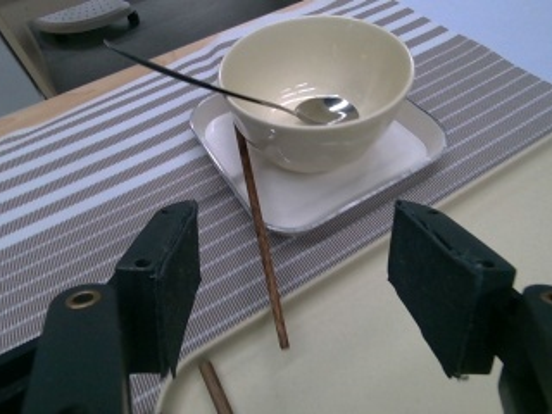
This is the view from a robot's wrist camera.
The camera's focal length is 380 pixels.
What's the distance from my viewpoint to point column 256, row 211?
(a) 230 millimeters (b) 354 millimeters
a
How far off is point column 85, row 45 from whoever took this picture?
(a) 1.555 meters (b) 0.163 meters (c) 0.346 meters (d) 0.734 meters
a
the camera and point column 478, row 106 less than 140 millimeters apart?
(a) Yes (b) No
b
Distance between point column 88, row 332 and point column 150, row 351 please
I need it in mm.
16 millimeters
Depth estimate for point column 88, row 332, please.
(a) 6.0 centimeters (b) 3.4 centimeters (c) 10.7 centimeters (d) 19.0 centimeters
a
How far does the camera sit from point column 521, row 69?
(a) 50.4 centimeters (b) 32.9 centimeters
b
